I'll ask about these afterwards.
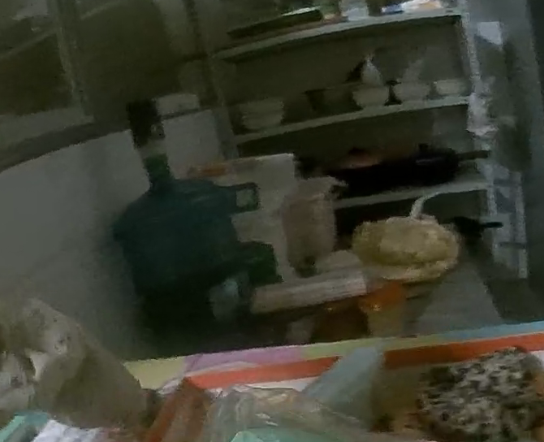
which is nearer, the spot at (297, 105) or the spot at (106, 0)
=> The spot at (106, 0).
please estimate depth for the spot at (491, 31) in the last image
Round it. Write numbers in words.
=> One hundred ninety-eight centimetres.
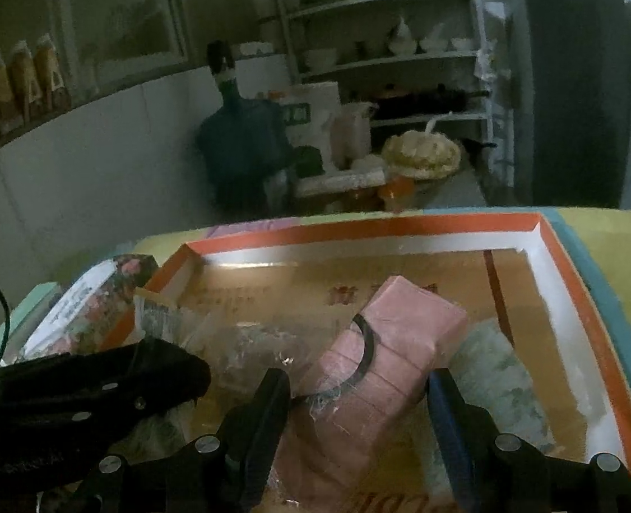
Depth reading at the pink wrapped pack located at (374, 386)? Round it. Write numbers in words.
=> Eleven centimetres.
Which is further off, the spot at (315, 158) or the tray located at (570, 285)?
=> The spot at (315, 158).
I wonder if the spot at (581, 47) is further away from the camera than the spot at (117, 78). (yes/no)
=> Yes.
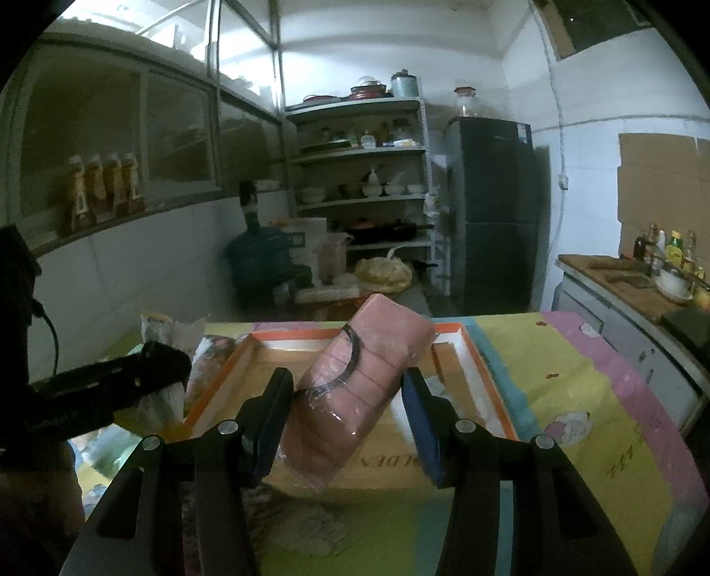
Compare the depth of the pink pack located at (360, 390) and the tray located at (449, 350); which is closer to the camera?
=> The pink pack.
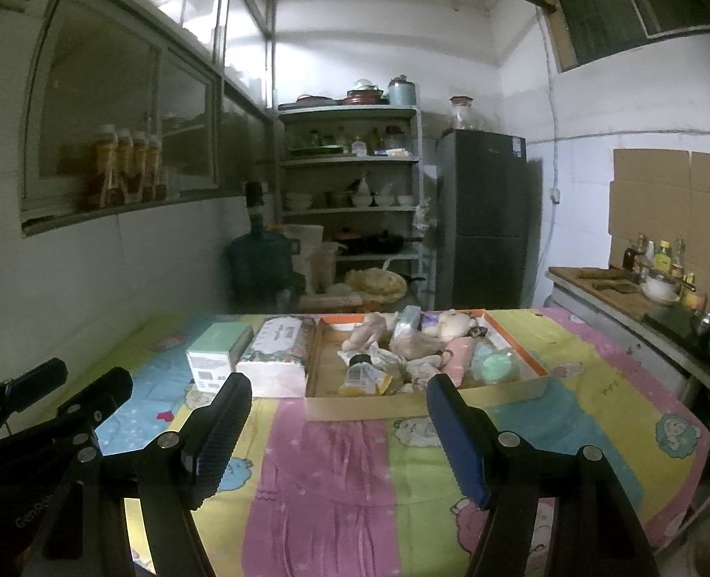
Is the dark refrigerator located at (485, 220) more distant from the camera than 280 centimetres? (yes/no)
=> No.
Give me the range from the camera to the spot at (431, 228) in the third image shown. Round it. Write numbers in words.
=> One hundred eighty-nine centimetres.
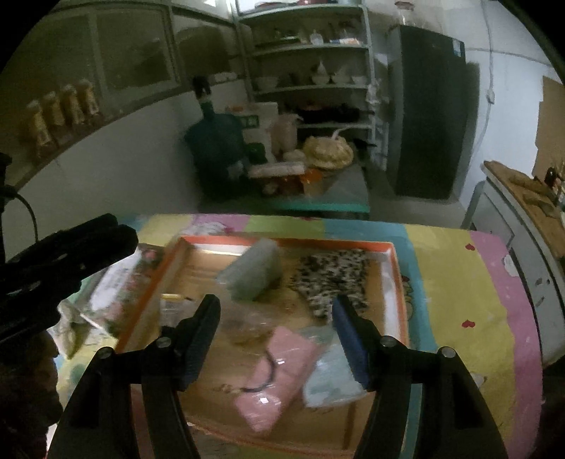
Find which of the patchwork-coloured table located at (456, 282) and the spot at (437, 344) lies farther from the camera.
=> The patchwork-coloured table located at (456, 282).
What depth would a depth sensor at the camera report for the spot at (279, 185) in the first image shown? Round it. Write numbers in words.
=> One hundred forty-one centimetres.
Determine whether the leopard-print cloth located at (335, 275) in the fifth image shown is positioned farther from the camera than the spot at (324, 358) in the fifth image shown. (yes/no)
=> Yes.
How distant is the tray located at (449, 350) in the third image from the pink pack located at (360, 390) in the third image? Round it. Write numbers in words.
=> Twenty-six centimetres.
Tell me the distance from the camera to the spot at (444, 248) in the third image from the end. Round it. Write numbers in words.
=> Two hundred thirteen centimetres.
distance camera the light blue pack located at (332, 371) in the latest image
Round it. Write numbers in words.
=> Fifteen centimetres.
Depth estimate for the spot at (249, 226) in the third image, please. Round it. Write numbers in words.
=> One hundred one centimetres.
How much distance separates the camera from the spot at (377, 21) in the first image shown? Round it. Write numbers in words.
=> One hundred eighty centimetres.
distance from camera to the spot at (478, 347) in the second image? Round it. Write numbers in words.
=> Thirteen centimetres.
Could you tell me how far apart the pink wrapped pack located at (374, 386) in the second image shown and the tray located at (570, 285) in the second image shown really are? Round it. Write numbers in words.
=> Thirteen centimetres.
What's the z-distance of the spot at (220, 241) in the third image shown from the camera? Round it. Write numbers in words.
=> Ninety-nine centimetres.
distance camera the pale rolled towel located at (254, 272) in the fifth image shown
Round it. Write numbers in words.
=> Twenty-two centimetres.
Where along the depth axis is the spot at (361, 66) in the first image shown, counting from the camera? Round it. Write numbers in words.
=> Two hundred ten centimetres.
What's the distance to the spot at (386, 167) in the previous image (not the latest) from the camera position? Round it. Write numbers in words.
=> Two hundred twenty-five centimetres.
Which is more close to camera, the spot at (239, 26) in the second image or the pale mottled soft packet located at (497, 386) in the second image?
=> The pale mottled soft packet located at (497, 386) in the second image.
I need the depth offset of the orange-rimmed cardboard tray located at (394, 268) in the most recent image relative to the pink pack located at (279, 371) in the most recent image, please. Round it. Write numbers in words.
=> Seven centimetres.
